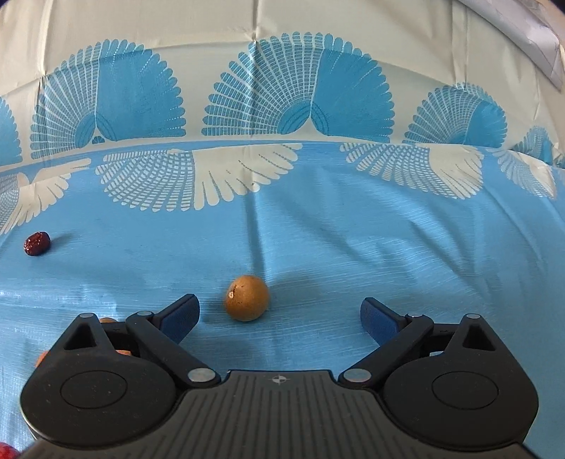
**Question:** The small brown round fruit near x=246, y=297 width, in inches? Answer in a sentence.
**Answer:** The estimated width of the small brown round fruit near x=246, y=297 is 1.0 inches.

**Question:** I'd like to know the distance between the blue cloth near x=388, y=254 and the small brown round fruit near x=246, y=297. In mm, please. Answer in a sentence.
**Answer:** The distance from the blue cloth near x=388, y=254 to the small brown round fruit near x=246, y=297 is 117 millimetres.

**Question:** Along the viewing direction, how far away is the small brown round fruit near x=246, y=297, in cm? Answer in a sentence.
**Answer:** Relative to the camera, the small brown round fruit near x=246, y=297 sits at a depth of 14.4 centimetres.

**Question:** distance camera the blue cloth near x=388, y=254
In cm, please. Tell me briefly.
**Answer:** The blue cloth near x=388, y=254 sits 19.5 centimetres from the camera.

